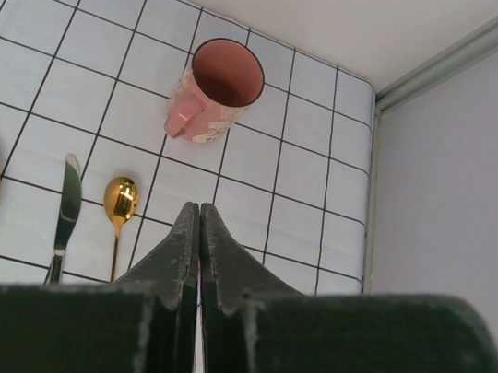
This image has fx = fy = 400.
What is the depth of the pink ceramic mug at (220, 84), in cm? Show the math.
True span ≈ 13.1 cm
Endpoints: (193, 141), (241, 44)
Span in the image = sqrt((241 - 193)^2 + (141 - 44)^2) = 108 px
Distance from the camera = focal length * true span / span in the image = 400 * 13.1 / 108 = 48.5 cm
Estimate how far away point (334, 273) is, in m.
0.538
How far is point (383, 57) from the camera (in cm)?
62.8
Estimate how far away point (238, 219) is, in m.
0.516
